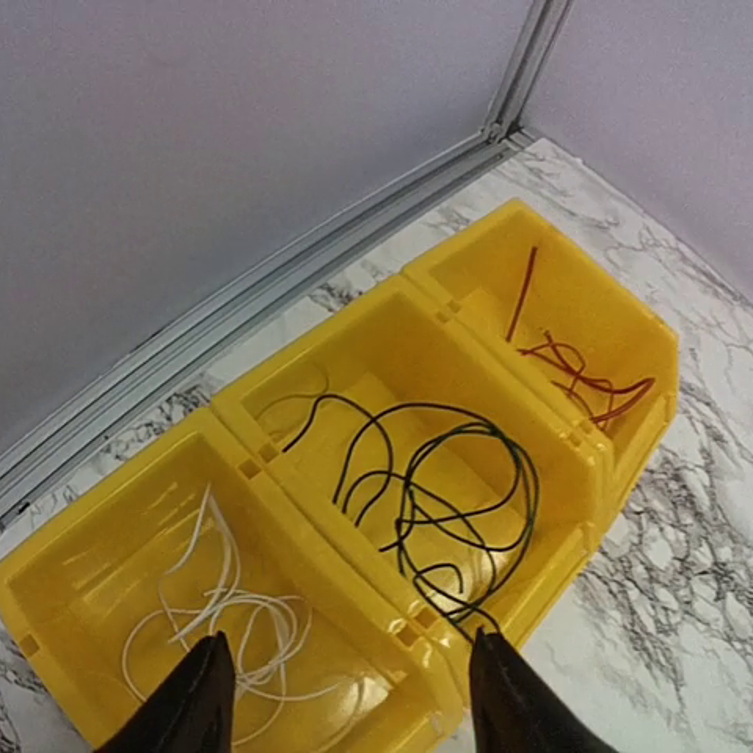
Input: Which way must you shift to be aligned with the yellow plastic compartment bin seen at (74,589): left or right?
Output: Looks like left.
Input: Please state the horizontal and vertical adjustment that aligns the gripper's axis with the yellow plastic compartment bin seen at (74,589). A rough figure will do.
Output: It's 13 cm to the left and 9 cm down in the gripper's frame.
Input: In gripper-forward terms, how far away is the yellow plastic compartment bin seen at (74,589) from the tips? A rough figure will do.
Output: Something like 9 cm.
